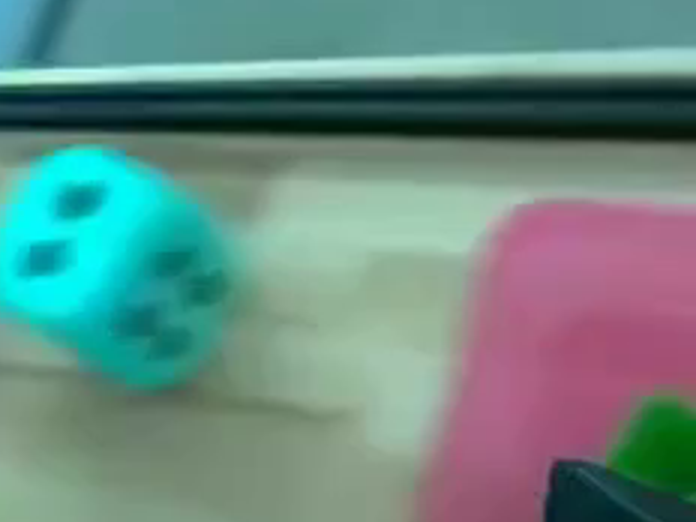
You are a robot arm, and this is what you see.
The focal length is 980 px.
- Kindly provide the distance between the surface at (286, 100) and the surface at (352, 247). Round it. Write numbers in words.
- eight centimetres
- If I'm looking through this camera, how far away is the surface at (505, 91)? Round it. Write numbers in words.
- forty-three centimetres
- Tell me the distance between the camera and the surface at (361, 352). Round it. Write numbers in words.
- forty-one centimetres
